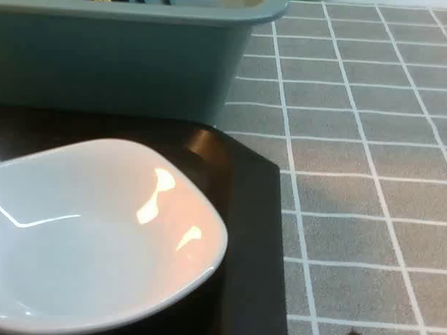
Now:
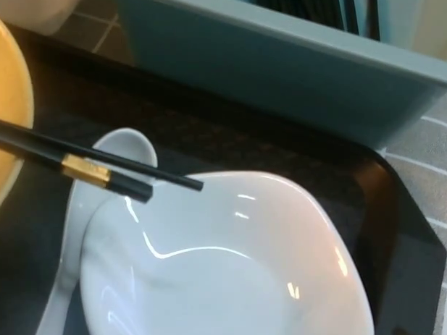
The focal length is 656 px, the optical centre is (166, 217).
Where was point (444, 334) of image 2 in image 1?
[303, 247]
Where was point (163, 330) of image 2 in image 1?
[28, 289]
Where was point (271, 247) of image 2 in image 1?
[123, 201]
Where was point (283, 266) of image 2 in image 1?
[138, 214]
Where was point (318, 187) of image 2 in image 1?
hidden
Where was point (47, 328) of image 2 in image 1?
out of view
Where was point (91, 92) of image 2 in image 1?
out of view
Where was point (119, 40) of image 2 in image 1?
out of view
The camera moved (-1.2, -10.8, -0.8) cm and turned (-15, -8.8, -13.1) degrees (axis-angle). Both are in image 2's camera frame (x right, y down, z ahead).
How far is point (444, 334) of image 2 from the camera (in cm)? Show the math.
Match in image 1: (303, 247)
Lens distortion: small
With the camera's turn undone = (303, 247) rotated by (15, 8.8, 13.1) degrees = (425, 116)
Parallax in y = 116 - 334 = -218 px
Pixels from centre = 116 - 217 = -101 px
Depth = (focal length * move down - pixels from centre * move ahead) / parallax = (656 * (-10.8) - (-101) * (-0.8)) / (-218) = (-7084.8 - 80.8) / (-218) = -7165.6 / (-218) = 32.9 cm
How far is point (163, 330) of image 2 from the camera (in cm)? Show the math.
Match in image 1: (28, 289)
Lens distortion: small
With the camera's turn undone = (28, 289) rotated by (15, 8.8, 13.1) degrees = (137, 96)
Parallax in y = 96 - 330 = -234 px
Pixels from centre = 96 - 217 = -121 px
Depth = (focal length * move down - pixels from centre * move ahead) / parallax = (656 * (-10.8) - (-121) * (-0.8)) / (-234) = (-7084.8 - 96.8) / (-234) = -7181.6 / (-234) = 30.7 cm
